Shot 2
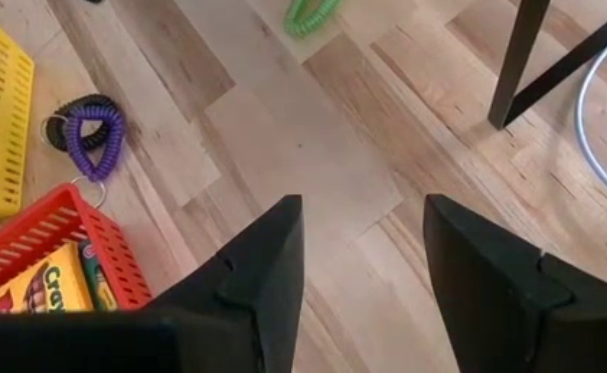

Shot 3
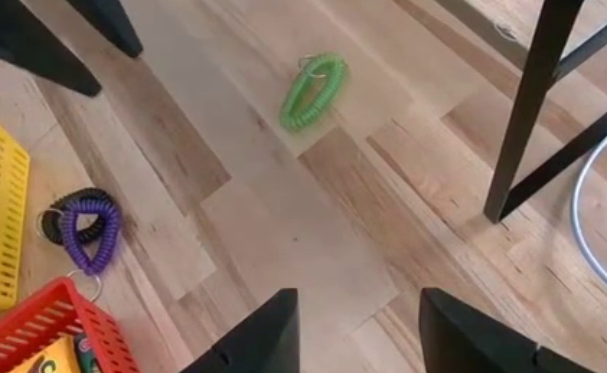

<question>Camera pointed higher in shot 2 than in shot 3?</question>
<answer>no</answer>
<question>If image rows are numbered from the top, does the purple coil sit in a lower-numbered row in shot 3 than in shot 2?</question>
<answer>no</answer>
